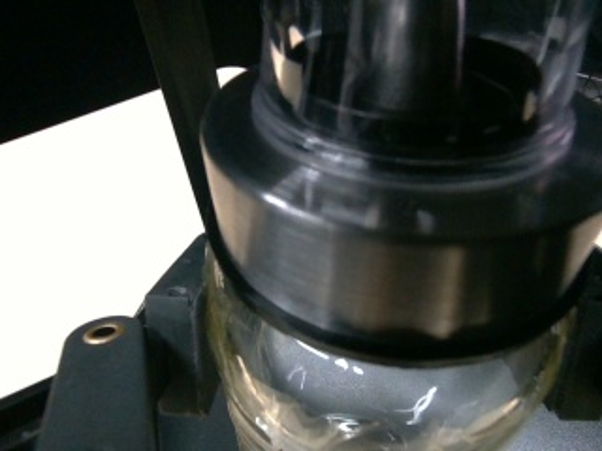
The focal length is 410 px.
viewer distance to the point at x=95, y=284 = 10.1 inches
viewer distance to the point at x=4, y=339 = 9.1 inches
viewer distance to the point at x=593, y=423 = 7.0 inches
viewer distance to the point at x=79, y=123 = 16.0 inches
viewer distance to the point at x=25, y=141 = 15.1 inches
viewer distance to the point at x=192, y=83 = 6.9 inches
